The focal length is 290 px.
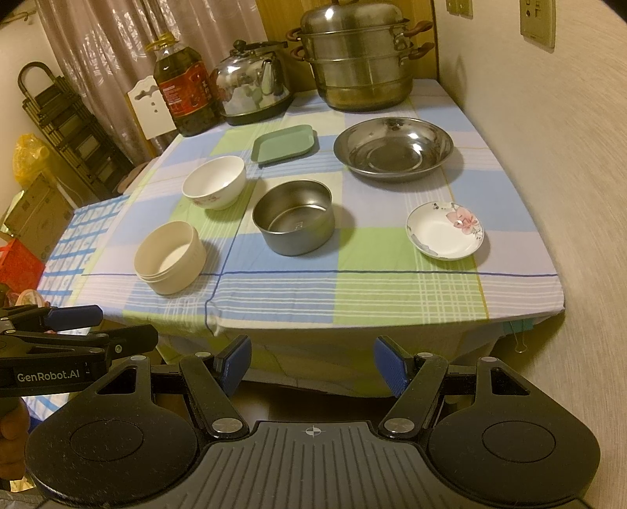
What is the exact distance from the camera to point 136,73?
1.420 m

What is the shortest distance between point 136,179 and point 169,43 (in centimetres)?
110.9

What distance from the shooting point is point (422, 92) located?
66.0cm

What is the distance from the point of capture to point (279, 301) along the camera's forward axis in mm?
360

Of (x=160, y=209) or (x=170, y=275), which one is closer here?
(x=170, y=275)

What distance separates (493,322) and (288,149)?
1.653 feet

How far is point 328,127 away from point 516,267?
50.4 cm

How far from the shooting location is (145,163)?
6.781 feet

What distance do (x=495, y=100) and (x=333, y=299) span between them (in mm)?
473

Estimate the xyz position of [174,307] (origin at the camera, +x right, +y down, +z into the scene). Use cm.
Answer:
(-19.6, 5.5, 39.5)

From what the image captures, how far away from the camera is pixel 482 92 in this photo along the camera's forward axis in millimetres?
440

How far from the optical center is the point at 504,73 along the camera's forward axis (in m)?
0.323

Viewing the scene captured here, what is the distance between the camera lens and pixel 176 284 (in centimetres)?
40.0

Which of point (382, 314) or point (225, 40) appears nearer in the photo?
point (382, 314)

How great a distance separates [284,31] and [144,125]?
1287 mm

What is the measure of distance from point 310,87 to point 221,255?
0.683m

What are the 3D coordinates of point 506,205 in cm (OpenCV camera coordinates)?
(29.9, -9.8, 36.5)

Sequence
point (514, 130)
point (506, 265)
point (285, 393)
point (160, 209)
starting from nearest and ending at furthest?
point (506, 265) → point (514, 130) → point (160, 209) → point (285, 393)

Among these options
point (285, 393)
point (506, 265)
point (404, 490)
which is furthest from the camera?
point (285, 393)

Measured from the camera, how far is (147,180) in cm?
69.4

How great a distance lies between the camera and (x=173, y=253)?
0.467 meters

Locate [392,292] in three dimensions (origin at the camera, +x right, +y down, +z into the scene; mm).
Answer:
(95, 26, 329)

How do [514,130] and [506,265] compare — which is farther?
[514,130]
